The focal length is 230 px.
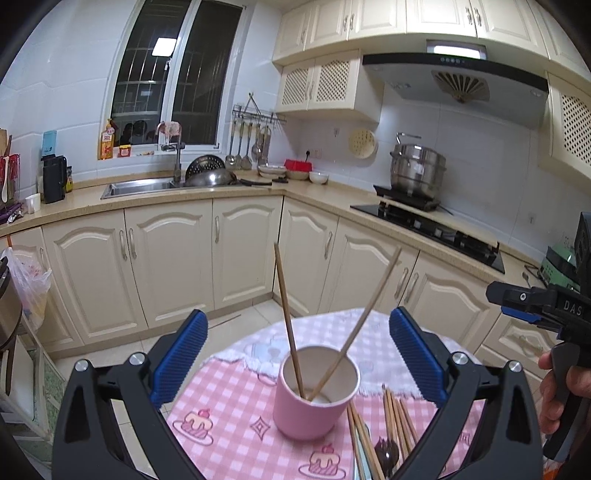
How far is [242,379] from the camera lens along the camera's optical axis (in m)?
0.281

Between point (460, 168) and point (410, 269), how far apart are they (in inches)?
29.91

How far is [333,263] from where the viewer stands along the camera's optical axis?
1.110 metres

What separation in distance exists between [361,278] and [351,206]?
341 millimetres

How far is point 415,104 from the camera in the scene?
1.094 m

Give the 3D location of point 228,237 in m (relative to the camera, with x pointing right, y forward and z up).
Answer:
(-0.361, 1.158, 0.051)

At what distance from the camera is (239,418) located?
0.726 ft

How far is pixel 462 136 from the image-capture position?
0.944m

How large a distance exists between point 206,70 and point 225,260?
54.43 inches

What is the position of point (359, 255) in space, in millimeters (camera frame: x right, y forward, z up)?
(275, 988, -37)

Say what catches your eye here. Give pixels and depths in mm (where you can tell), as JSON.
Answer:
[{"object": "pink cup", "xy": [319, 400]}, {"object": "pink checked tablecloth", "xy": [236, 403], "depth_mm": 242}]

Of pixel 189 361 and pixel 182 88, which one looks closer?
pixel 189 361

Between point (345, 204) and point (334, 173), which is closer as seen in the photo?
point (345, 204)

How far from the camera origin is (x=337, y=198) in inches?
48.40

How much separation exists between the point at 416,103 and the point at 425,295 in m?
1.178

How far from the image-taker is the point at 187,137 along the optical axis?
1.356 meters

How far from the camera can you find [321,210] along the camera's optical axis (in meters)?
1.112

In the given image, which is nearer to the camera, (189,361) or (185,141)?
(189,361)
